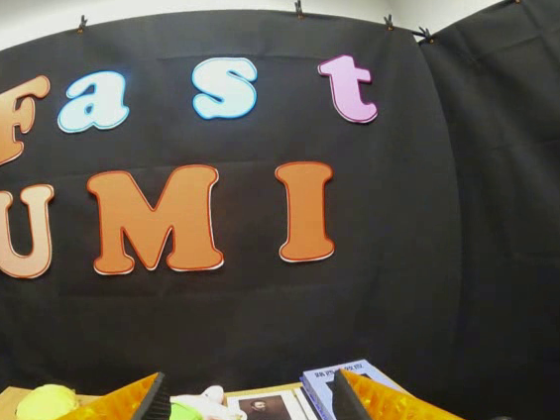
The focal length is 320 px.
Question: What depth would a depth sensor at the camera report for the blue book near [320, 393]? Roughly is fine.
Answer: 21 in

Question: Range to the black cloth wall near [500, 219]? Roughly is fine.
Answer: 34 in

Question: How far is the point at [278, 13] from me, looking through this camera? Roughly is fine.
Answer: 38 in

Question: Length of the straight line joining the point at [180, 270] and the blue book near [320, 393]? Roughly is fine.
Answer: 19 in

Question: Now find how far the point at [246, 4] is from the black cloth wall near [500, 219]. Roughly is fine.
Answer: 48 in

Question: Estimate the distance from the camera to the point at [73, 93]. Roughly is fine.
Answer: 31 in

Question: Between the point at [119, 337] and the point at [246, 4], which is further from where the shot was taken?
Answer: The point at [246, 4]

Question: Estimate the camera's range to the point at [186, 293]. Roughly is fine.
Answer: 31 in

